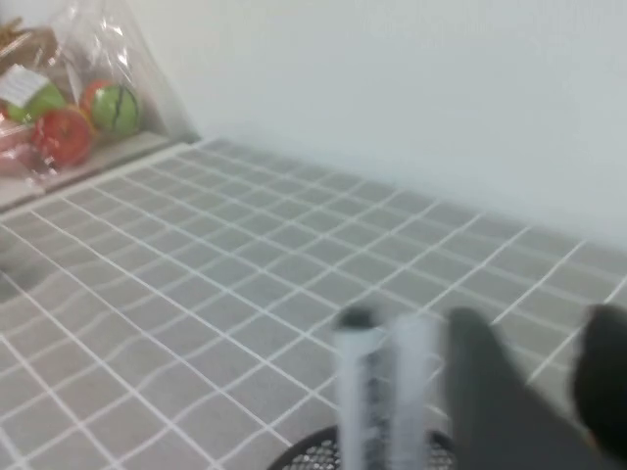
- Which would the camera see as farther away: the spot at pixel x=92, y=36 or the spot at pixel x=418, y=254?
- the spot at pixel x=92, y=36
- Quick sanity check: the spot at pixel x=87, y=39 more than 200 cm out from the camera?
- no
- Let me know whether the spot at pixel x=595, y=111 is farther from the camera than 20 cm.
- yes
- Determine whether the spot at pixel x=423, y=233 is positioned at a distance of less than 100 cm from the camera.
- yes
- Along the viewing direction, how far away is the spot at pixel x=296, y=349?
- 47.5 cm
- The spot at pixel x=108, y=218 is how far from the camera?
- 77.7 cm
